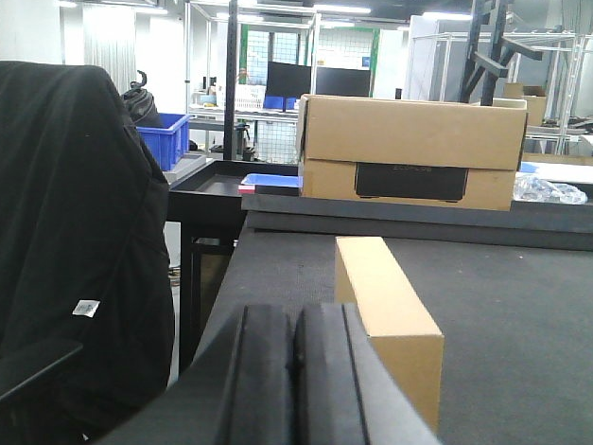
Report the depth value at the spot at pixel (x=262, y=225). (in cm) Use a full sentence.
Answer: From the lens, the spot at pixel (x=262, y=225) is about 104.4 cm away.
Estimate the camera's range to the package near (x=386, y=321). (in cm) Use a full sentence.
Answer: The distance between the camera and the package near (x=386, y=321) comes out to 35.7 cm.
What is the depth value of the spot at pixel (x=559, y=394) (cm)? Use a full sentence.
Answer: The camera sees the spot at pixel (x=559, y=394) at a depth of 53.3 cm.
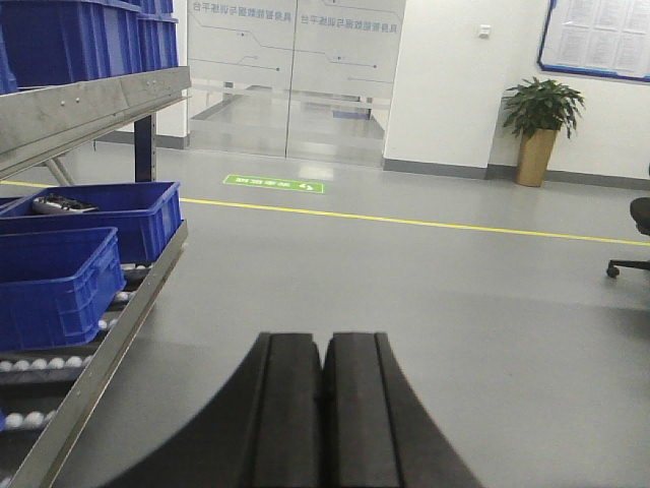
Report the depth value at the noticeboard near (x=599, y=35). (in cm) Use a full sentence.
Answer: From the lens, the noticeboard near (x=599, y=35) is about 440.6 cm away.
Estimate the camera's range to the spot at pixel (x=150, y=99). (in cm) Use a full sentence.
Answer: The distance between the camera and the spot at pixel (x=150, y=99) comes out to 124.2 cm.
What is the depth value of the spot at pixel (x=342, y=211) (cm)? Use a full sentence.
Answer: The camera sees the spot at pixel (x=342, y=211) at a depth of 327.5 cm.
